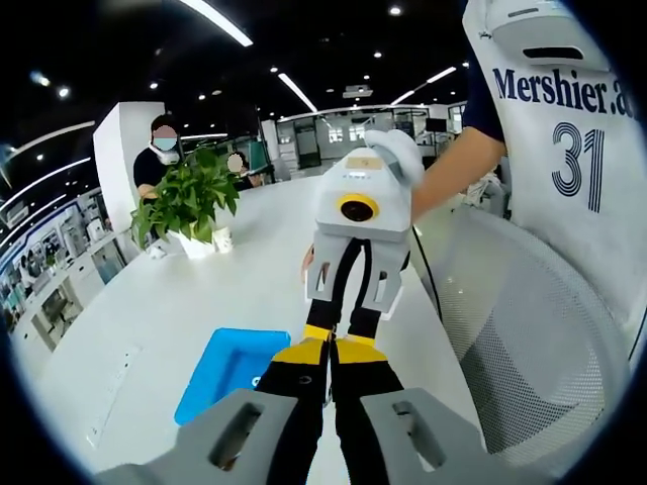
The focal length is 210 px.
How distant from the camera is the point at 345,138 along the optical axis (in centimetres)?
475.0

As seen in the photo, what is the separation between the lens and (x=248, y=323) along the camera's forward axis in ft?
1.142

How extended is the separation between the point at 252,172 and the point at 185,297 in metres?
1.449

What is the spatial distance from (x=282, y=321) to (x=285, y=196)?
0.968 metres

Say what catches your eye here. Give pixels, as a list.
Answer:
- potted plant (187,207)

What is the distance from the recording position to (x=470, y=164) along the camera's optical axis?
233 millimetres

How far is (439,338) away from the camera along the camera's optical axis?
257 mm

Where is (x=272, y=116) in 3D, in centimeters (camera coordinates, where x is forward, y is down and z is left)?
(448.7, -313.7, 135.4)

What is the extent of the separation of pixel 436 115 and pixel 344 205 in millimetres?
6328

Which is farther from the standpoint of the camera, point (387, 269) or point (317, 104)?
point (317, 104)

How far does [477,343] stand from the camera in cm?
22.3

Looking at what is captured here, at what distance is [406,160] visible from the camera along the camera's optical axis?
0.462ft

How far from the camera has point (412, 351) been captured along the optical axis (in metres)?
0.252

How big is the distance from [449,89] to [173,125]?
18.897 ft

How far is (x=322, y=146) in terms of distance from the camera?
481.1 centimetres

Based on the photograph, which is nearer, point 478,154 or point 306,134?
point 478,154

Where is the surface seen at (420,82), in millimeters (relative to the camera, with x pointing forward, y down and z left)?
(3604, -3797, -2178)

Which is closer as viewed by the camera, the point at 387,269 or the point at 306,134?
the point at 387,269
